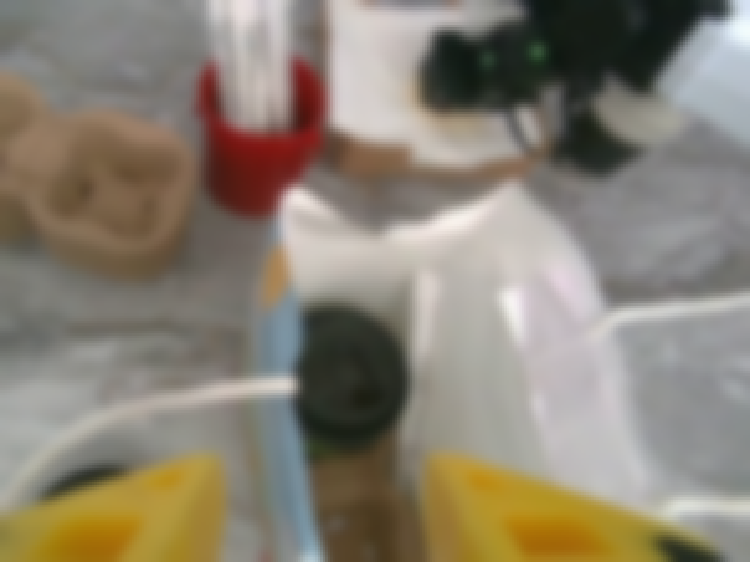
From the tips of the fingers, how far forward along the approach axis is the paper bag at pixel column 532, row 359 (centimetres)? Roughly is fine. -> 14 centimetres
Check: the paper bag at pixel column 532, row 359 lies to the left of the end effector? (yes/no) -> no
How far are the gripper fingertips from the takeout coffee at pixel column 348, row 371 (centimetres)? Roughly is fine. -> 24 centimetres
